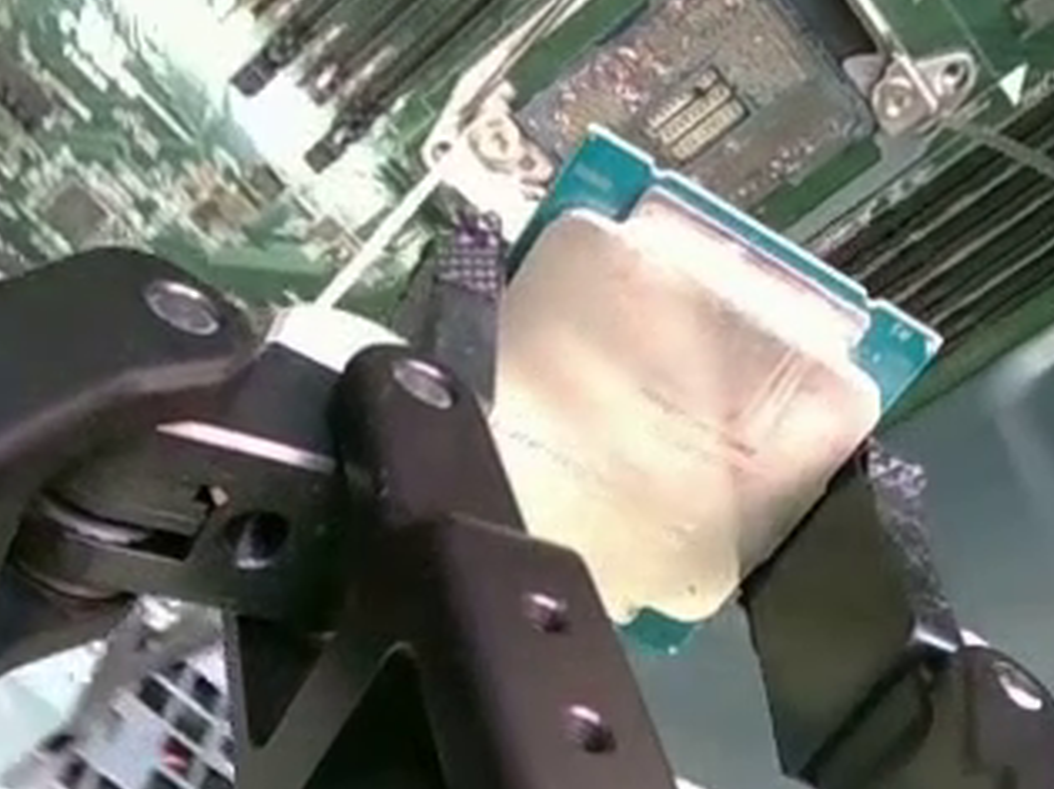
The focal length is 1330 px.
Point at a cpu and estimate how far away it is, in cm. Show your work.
Location: (707, 406)
Edge pixels: (516, 268), (810, 505)
Span in pixels = sqrt((810 - 516)**2 + (505 - 268)**2) = 378 px
True span ~ 4.3 cm
Depth = focal length * true span / span in pixels = 1330 * 4.3 / 378 = 15.1 cm
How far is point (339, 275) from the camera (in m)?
0.305
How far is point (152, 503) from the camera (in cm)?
10.0
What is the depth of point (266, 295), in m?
0.310
